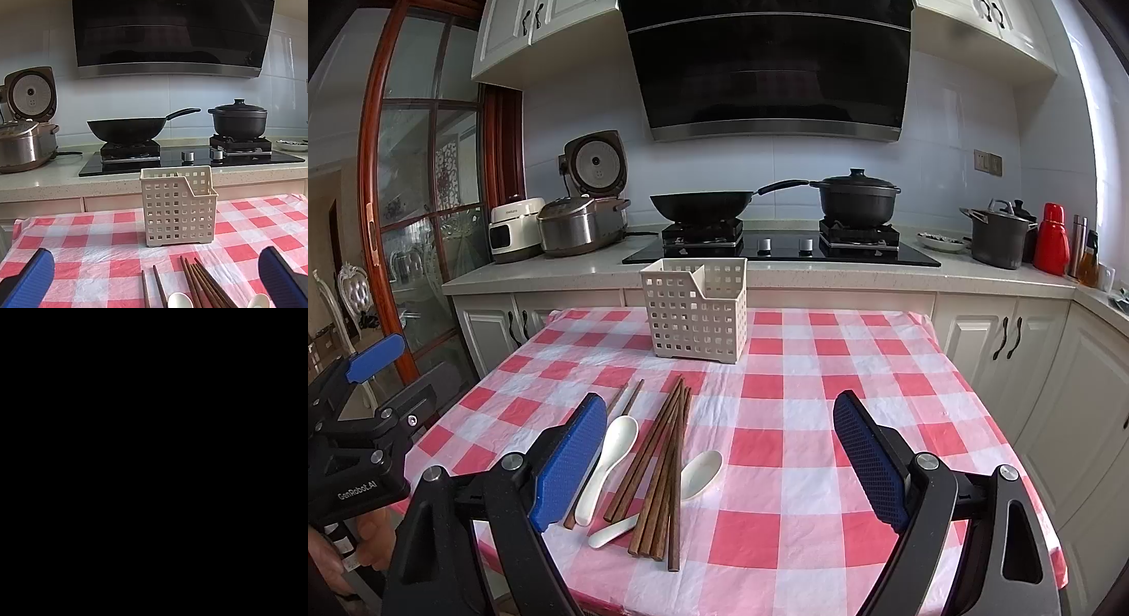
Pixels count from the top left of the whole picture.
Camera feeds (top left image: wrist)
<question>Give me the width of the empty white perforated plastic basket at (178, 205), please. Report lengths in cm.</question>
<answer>14.3 cm</answer>
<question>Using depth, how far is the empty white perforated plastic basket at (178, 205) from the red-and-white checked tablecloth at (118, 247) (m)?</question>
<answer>0.155 m</answer>
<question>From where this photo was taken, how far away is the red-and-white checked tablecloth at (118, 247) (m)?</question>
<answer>0.502 m</answer>
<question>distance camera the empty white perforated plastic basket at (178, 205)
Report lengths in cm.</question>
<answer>47.2 cm</answer>
